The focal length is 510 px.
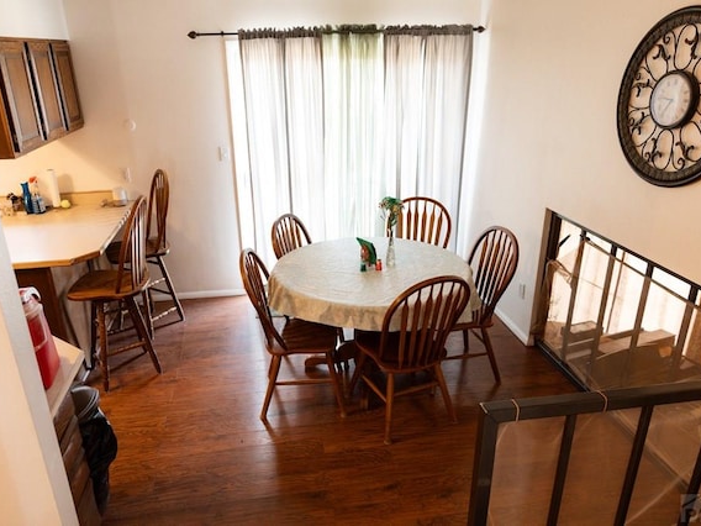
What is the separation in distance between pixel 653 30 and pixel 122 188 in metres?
3.54

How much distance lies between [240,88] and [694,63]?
297 centimetres

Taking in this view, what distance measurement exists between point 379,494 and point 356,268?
125cm

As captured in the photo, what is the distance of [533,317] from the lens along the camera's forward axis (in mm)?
3576

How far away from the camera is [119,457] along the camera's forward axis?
262cm

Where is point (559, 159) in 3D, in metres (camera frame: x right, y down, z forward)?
(1.26, -0.62, 3.10)

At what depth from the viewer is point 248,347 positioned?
3.65m

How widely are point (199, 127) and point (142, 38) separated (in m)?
0.73

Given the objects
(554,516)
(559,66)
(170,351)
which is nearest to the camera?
(554,516)

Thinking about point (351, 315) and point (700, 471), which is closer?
point (700, 471)

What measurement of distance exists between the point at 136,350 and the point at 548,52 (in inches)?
133

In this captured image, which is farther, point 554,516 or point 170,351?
point 170,351

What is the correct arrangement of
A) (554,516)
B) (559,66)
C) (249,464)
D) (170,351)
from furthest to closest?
(170,351), (559,66), (249,464), (554,516)

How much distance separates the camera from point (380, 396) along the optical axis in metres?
2.80

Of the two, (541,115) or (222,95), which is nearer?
(541,115)

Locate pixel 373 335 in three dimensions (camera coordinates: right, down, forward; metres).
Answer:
(0.13, 0.41, 2.92)

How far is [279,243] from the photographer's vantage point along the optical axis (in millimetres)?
3420

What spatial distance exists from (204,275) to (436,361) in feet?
7.97

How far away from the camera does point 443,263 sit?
313cm

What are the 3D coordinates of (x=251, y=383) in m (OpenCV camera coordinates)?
(-0.64, 0.77, 3.24)

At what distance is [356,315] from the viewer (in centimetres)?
262

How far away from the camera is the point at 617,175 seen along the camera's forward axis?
8.51ft

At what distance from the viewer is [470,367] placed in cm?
341
